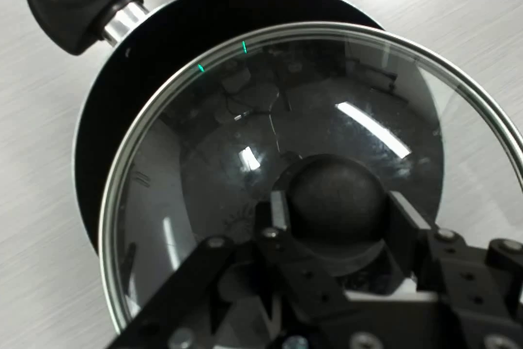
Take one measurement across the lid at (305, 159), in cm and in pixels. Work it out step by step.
Physical size ≈ 23.1 cm
Opposite edges: (106, 193), (512, 125)
Size in the image = √((512 - 106)² + (193 - 125)²) = 412 px
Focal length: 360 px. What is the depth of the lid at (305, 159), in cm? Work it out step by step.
Distance from the camera = focal length × physical size / size in the image = 360 × 23.1 / 412 = 20.2 cm
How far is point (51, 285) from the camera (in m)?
0.313
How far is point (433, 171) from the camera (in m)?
0.215
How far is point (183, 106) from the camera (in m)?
0.214
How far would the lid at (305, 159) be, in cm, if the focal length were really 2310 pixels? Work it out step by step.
Distance from the camera = focal length × physical size / size in the image = 2310 × 23.1 / 412 = 129.5 cm
